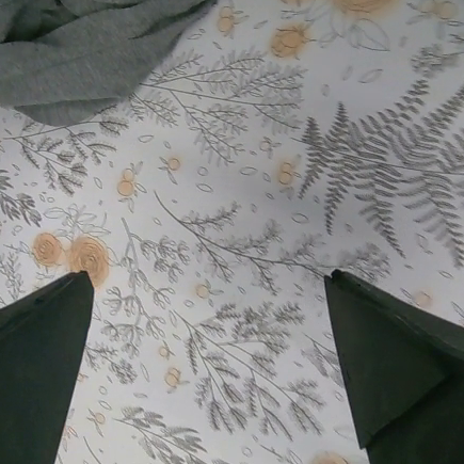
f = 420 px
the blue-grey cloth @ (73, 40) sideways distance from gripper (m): 0.085 to the left
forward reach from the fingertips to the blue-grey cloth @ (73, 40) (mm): 174
